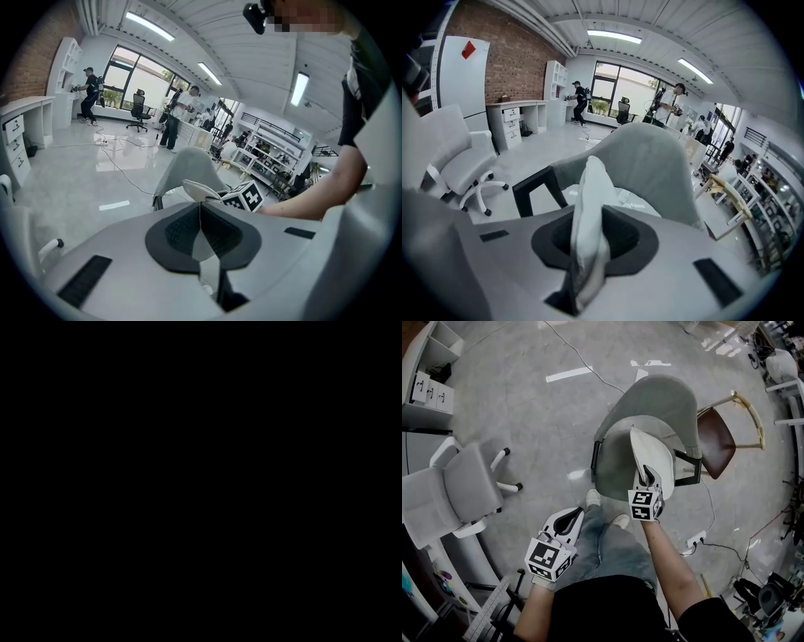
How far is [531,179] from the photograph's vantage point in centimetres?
19.5

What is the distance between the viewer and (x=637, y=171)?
0.317 metres

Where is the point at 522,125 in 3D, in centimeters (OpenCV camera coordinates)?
(-176.8, -81.3, 181.0)

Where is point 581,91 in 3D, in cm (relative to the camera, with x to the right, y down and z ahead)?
(-47.6, -209.5, 248.4)

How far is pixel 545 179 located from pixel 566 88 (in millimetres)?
4057

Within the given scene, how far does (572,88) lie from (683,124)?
448.8 cm

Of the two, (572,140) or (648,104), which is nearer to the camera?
(572,140)

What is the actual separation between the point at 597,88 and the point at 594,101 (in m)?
0.569

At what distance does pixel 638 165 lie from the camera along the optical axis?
0.312 m

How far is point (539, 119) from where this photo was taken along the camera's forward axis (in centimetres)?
202.2

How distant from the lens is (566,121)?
10.529 feet

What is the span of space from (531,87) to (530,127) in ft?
3.442

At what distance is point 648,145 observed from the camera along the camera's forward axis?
0.290 meters

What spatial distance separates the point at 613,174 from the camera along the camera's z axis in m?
0.341

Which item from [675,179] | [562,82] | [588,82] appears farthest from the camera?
[588,82]

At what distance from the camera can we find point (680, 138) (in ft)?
3.702

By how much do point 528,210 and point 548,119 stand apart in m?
3.035

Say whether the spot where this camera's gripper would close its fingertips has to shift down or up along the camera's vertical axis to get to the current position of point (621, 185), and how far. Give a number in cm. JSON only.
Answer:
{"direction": "down", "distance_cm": 4.4}

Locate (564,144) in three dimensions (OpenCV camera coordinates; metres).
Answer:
(-0.614, -0.284, 1.718)

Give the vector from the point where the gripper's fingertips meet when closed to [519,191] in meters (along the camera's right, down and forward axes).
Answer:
(-0.164, 0.017, 0.062)

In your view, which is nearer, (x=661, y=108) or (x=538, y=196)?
(x=538, y=196)

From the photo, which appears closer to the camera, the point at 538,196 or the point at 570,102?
the point at 538,196

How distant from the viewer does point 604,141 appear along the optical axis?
31.8cm

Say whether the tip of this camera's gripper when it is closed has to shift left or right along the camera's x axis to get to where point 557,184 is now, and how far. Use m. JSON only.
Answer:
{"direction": "left", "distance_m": 0.117}

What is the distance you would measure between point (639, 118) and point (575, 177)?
405.0 centimetres

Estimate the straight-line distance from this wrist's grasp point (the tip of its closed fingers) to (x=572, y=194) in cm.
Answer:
85.9

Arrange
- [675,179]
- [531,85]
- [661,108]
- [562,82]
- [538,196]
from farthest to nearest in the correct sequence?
[562,82]
[531,85]
[661,108]
[538,196]
[675,179]
